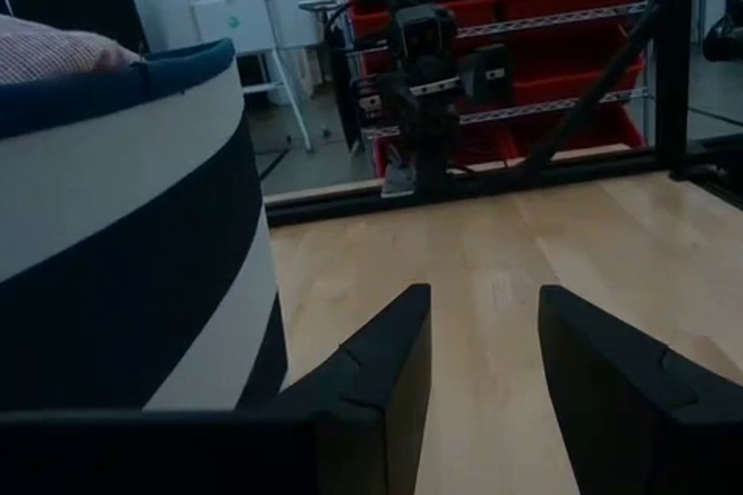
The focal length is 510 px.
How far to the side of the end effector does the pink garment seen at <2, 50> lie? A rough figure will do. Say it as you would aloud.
Left four inches
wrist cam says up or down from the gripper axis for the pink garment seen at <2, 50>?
Up
